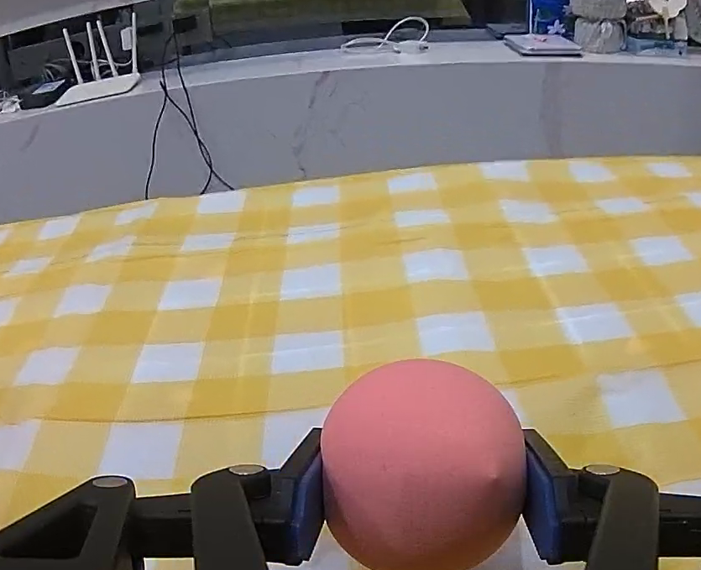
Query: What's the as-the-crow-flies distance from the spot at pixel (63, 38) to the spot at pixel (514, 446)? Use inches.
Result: Best guess: 61.0 inches.
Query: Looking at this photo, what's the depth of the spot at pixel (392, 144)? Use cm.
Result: It's 124.8 centimeters away.
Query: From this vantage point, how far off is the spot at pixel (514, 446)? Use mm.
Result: It's about 123 millimeters away.
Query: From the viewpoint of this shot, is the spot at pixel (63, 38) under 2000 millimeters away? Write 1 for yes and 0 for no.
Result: 1
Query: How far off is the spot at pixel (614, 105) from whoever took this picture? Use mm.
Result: The camera is 1190 millimeters from the spot at pixel (614, 105).
